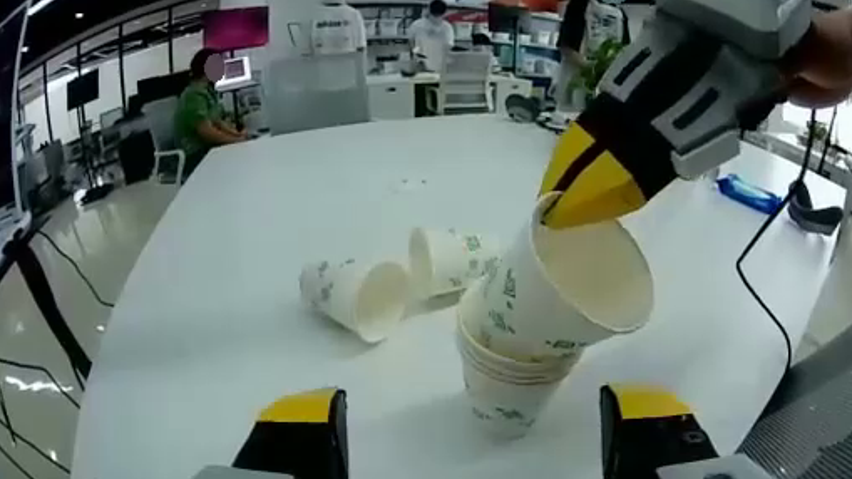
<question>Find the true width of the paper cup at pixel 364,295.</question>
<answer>5.8cm</answer>
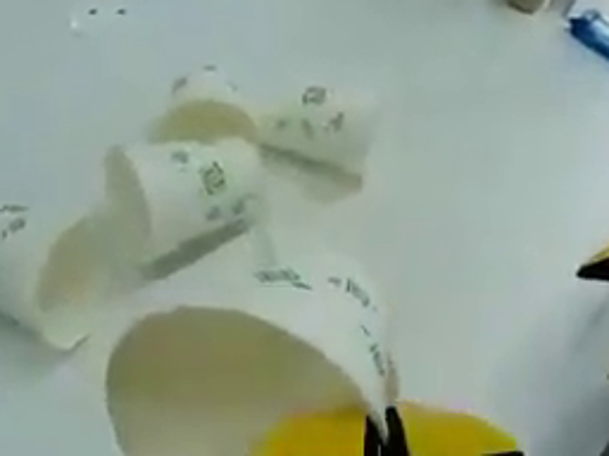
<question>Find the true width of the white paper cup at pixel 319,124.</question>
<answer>5.4cm</answer>
